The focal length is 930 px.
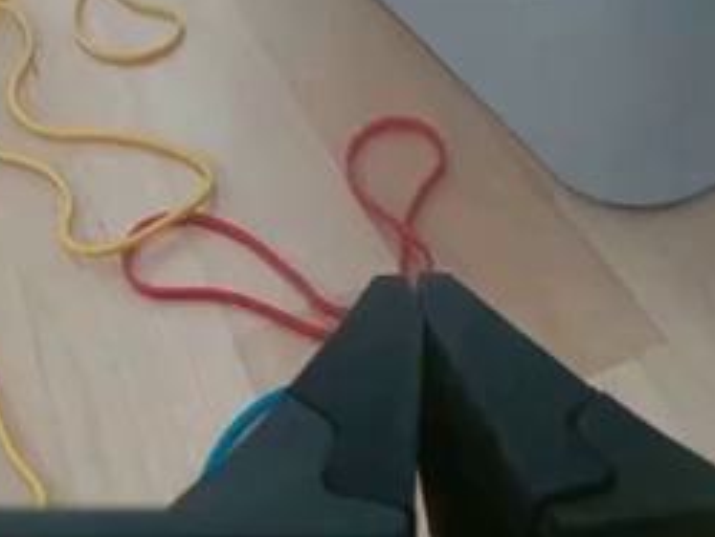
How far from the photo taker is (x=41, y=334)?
0.238 m

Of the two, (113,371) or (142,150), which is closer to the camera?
(113,371)

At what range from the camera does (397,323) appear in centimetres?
9.1

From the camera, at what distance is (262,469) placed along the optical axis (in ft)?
0.208

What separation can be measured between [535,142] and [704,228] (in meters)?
0.050

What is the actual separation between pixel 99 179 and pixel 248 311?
0.232ft

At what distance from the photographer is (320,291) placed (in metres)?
0.242

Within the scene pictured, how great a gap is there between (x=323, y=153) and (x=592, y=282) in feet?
0.284

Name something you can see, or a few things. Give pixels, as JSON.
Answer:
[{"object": "red band", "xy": [394, 170]}]

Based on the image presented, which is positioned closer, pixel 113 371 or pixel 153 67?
pixel 113 371

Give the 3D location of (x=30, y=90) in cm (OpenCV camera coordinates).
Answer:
(-11.0, -6.0, 30.3)

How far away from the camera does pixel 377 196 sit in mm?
261

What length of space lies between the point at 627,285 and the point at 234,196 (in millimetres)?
109

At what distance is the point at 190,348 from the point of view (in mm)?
233

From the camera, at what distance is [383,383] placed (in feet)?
0.255

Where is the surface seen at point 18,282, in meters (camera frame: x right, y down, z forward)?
(-0.092, 0.004, 0.249)

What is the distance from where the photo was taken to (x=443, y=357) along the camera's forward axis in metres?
0.086
